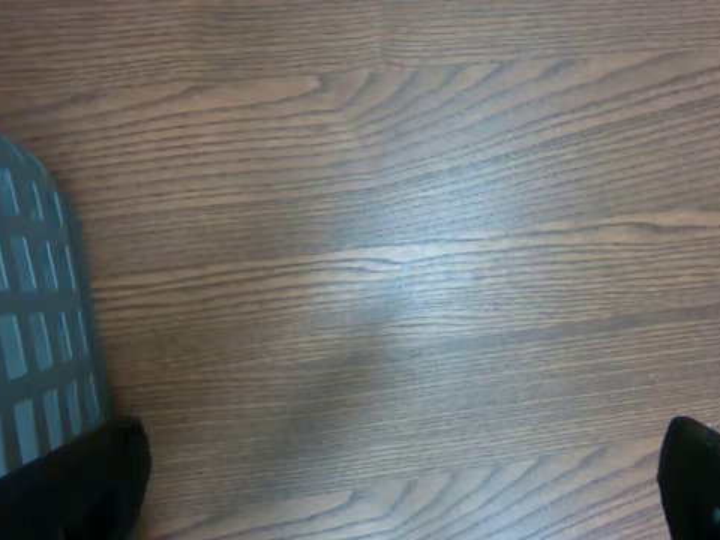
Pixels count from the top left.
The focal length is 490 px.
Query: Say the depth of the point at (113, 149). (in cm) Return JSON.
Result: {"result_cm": 33.0}
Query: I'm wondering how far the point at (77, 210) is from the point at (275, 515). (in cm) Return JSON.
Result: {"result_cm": 23.8}
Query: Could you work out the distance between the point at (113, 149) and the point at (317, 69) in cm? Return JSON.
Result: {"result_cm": 14.5}
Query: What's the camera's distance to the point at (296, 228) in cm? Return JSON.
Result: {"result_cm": 33.3}
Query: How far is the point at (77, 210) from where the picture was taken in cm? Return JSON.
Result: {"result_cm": 32.8}
